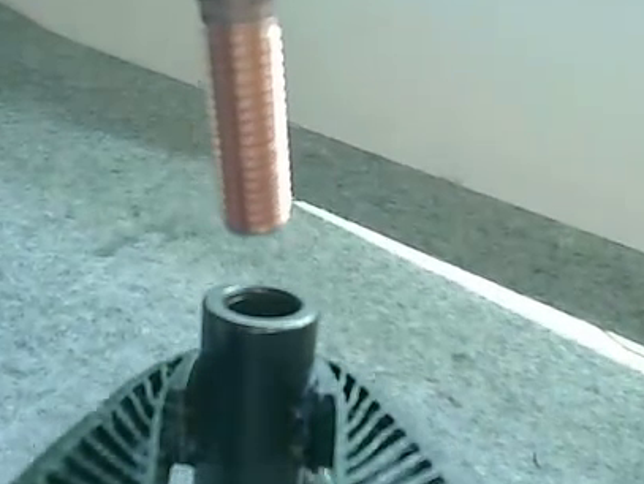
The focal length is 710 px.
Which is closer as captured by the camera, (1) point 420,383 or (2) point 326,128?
(1) point 420,383

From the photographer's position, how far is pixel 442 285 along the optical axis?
1.304ft

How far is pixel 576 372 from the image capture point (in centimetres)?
35.0

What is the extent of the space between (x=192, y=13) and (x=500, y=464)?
1.417 feet

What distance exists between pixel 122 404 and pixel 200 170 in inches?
14.82

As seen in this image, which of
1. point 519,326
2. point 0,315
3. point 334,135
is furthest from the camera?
point 334,135

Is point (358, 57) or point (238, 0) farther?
point (358, 57)

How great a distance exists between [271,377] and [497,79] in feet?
1.298

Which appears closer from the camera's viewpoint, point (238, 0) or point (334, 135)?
point (238, 0)

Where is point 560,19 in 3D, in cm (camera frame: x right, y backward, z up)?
(14.2, -43.3, 13.3)

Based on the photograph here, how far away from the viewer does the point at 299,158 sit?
50.5 cm

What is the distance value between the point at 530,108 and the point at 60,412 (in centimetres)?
33.6

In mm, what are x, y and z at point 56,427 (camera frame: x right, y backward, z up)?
(-103, -274, -72)

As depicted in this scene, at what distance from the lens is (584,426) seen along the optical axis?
1.048 feet

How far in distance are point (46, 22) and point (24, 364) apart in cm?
47.3

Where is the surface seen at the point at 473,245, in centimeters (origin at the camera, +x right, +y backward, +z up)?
(9.2, -43.8, -0.2)

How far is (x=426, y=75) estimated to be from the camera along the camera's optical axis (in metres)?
0.490

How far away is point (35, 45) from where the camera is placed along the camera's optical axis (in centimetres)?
62.9

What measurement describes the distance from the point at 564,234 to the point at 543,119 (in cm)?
7.5

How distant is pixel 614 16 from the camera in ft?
1.369

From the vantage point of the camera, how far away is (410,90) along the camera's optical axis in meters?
0.501

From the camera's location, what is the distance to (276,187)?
0.092 metres

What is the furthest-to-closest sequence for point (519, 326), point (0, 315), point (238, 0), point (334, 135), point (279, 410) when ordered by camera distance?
point (334, 135)
point (519, 326)
point (0, 315)
point (279, 410)
point (238, 0)
